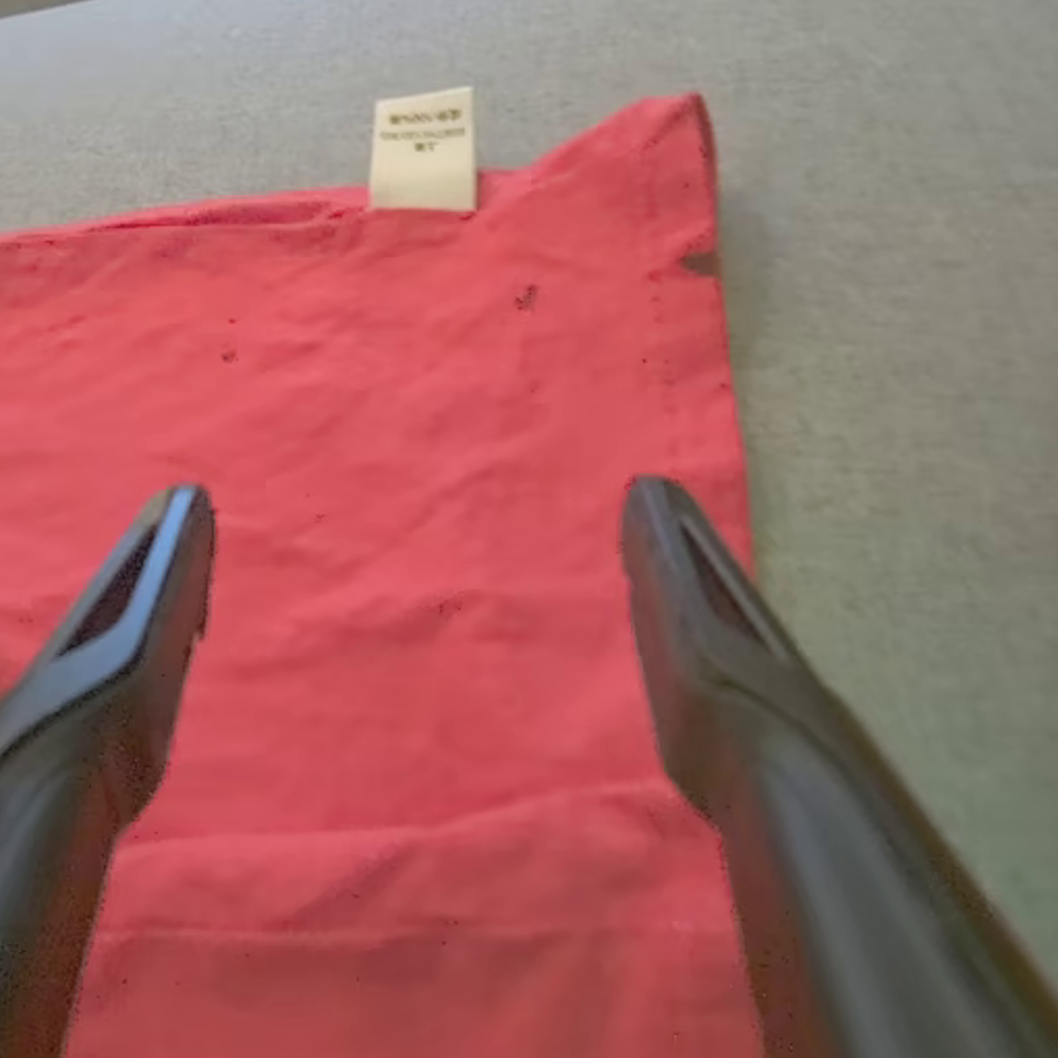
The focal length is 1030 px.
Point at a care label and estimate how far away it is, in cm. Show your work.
Position in the image: (422, 125)
Edges: (372, 149), (474, 149)
Size in pixels = 474 - 372 = 102 px
Physical size ≈ 2.6 cm
Distance from the camera = focal length * physical size / size in pixels = 1030 * 2.6 / 102 = 26.3 cm
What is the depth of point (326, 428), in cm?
21.9
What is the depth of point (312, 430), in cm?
21.9
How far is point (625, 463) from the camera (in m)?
0.196
